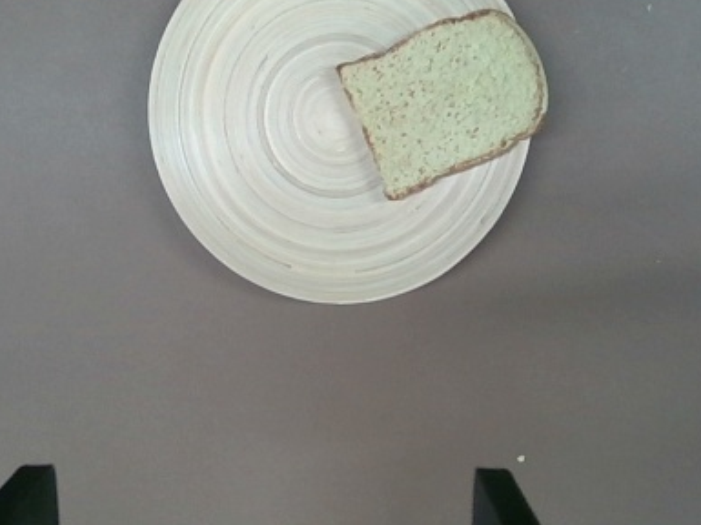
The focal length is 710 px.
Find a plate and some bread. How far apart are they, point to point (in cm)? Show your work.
Plate: pixel (261, 152), depth ≈ 59.0 cm
Bread: pixel (456, 93), depth ≈ 53.7 cm
Difference across the image ≈ 15.6 cm
Depth difference = 59.0 − 53.7 = 5.3 cm
Straight-line distance = √(difference across the image² + depth difference²) = √(15.6² + 5.3²) = 16.5 cm
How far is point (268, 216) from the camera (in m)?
0.591
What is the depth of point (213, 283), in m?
0.626
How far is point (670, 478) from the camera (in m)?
0.622
